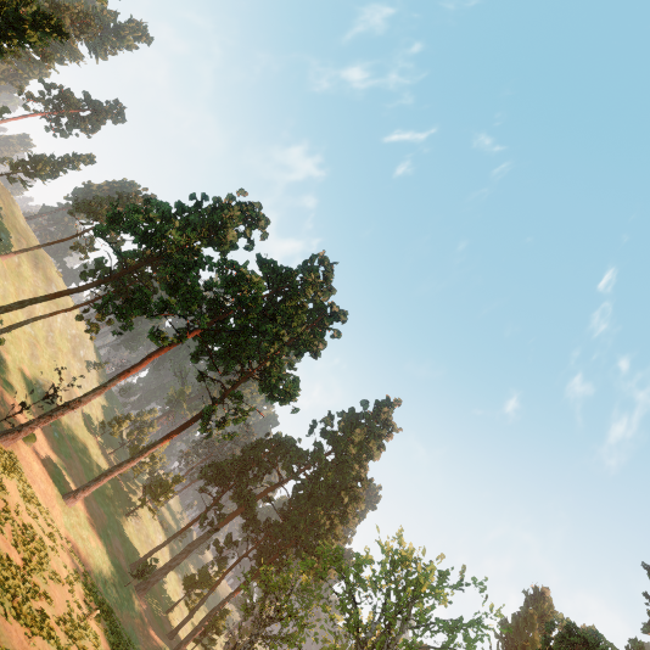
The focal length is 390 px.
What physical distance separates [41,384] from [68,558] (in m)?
33.1

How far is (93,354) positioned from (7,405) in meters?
44.9

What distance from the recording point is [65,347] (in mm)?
67181

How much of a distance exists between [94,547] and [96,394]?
50.2 ft

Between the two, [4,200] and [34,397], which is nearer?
[34,397]

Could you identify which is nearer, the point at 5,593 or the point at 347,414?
the point at 5,593

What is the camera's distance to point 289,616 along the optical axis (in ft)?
124

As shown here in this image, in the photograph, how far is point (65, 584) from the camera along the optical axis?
21.9 meters

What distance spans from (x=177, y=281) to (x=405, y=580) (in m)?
35.1

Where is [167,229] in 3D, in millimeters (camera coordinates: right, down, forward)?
(-14360, -8661, 35893)

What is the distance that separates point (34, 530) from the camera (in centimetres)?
2246

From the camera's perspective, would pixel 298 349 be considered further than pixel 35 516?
Yes

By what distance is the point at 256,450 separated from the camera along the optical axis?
5523 cm

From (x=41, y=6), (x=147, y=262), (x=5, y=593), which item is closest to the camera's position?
(x=5, y=593)

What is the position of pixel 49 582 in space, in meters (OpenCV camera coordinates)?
(-14.09, 13.18, 19.79)

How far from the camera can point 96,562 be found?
1363 inches

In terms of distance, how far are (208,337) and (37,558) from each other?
78.4 feet

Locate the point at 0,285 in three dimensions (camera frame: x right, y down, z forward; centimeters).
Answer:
(-4376, -527, 5325)

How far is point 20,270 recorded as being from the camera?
62355 mm

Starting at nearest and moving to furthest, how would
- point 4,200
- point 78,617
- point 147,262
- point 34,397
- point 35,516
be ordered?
point 78,617 < point 35,516 < point 147,262 < point 34,397 < point 4,200

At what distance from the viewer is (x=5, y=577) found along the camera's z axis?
50.2 ft

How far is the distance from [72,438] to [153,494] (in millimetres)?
13450

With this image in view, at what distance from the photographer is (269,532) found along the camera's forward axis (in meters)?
53.1
